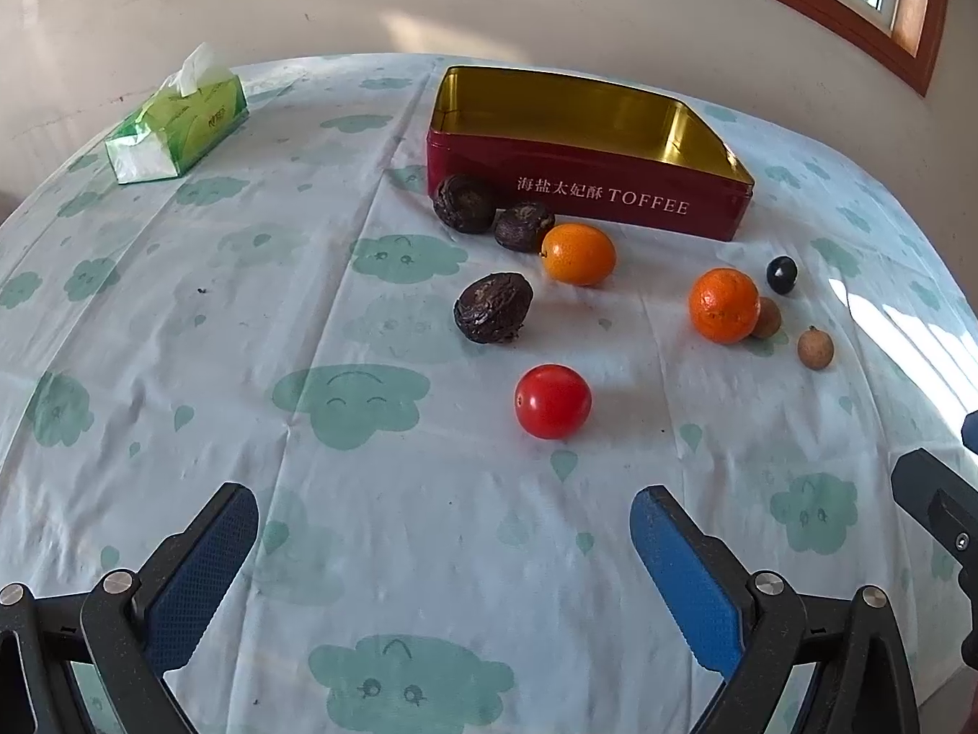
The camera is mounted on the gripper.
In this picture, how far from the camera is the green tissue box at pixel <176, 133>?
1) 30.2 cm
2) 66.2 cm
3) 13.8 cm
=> 1
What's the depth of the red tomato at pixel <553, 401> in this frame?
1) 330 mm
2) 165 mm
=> 2
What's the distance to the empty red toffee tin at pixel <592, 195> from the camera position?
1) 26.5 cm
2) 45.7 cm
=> 1
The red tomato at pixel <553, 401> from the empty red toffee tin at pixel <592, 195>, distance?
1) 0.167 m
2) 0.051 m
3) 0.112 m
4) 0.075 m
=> 1
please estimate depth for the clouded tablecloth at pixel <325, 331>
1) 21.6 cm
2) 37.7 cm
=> 1
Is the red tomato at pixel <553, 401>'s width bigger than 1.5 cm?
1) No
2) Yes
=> 2
